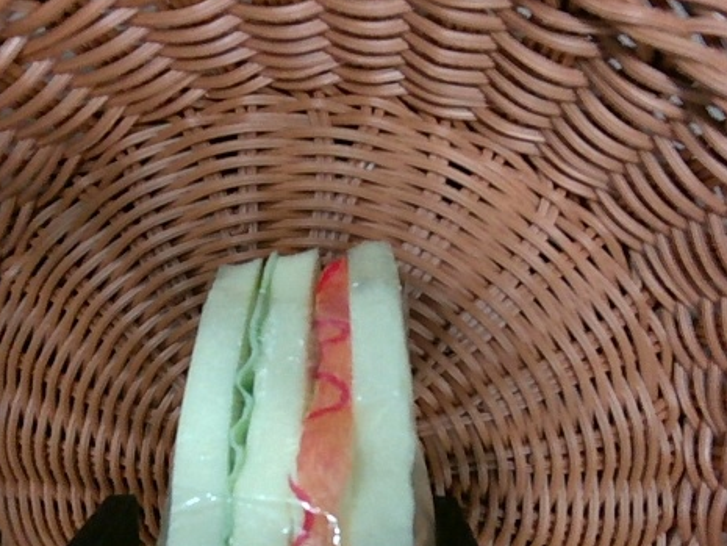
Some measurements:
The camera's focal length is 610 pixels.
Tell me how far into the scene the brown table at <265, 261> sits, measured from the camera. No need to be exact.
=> This photo doesn't show any brown table.
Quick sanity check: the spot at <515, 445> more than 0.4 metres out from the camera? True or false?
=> False
